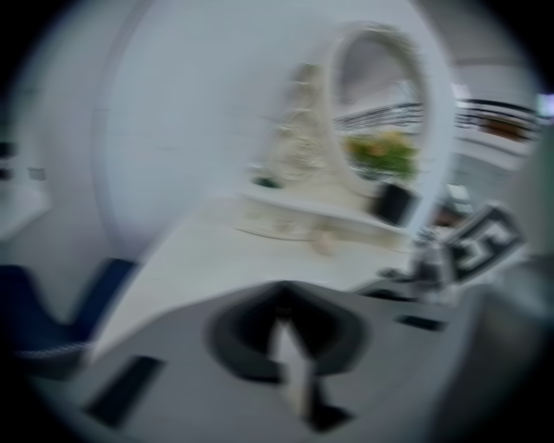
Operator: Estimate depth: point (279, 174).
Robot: About 0.322 m
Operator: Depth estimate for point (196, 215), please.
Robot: About 0.267 m
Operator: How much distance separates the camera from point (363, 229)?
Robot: About 0.458 m
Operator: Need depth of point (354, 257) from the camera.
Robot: About 0.290 m
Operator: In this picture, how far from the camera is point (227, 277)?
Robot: About 0.162 m
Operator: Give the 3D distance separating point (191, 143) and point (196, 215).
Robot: About 0.205 m
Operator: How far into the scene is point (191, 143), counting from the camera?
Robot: About 0.286 m
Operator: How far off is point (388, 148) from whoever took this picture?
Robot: About 0.250 m
